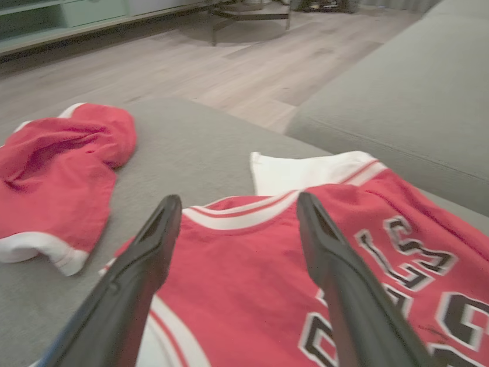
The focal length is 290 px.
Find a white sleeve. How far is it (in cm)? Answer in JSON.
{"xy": [282, 175], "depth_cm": 32.5}
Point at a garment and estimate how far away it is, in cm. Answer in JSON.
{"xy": [43, 179], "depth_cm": 30.1}
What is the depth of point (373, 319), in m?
0.06
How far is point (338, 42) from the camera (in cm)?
199.7
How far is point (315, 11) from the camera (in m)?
2.79
